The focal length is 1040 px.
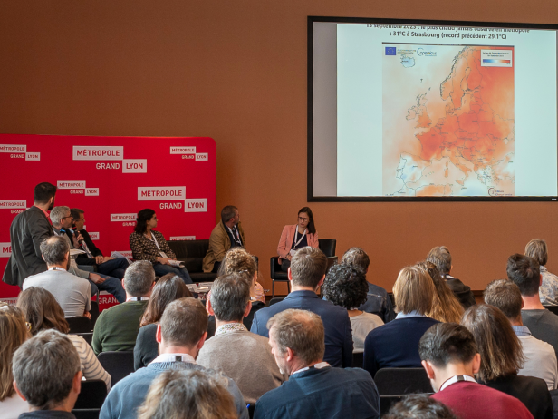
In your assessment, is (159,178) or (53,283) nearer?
(53,283)

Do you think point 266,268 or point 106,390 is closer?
point 106,390

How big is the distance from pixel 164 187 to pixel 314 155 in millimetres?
1628

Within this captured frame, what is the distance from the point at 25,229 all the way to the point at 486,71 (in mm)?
5177

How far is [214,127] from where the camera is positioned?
10832 mm

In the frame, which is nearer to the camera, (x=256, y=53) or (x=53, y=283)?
(x=53, y=283)

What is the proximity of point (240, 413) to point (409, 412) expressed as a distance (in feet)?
3.43

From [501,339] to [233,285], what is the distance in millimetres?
1154

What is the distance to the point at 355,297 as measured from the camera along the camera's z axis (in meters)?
4.53

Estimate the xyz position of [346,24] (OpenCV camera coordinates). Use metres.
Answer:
(0.70, -1.89, 10.75)

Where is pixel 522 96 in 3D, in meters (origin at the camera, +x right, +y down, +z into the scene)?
(2.56, -1.20, 10.80)

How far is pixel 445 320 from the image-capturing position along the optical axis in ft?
15.2

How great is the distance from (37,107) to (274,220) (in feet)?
8.34

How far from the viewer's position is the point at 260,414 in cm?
294

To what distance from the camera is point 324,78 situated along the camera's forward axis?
10792mm

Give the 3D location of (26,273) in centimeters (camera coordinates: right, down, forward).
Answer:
(-178, 46, 791)

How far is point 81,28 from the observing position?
1068 centimetres

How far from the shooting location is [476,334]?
121 inches

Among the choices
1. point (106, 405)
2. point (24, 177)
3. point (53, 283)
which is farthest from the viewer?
point (24, 177)

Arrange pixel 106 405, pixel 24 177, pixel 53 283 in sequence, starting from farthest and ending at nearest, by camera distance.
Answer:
pixel 24 177 > pixel 53 283 > pixel 106 405

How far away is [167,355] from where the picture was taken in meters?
3.36

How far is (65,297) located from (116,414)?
114 inches

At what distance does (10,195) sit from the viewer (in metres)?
10.0
